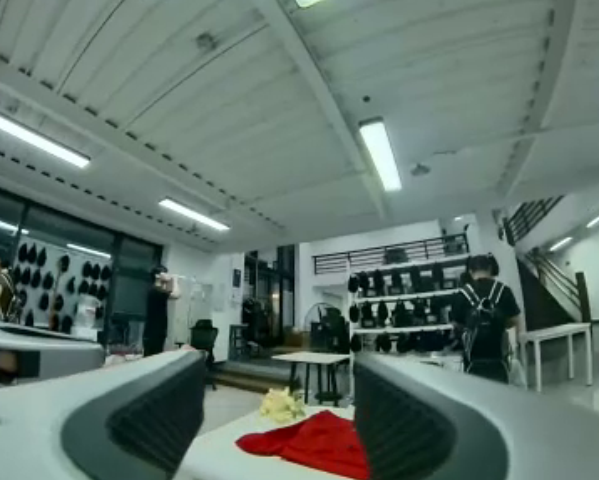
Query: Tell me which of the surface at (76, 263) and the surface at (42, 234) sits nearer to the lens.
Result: Closer: the surface at (42, 234)
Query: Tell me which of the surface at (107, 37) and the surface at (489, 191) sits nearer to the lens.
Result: Closer: the surface at (107, 37)
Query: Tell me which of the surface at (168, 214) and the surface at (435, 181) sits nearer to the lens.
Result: Closer: the surface at (435, 181)
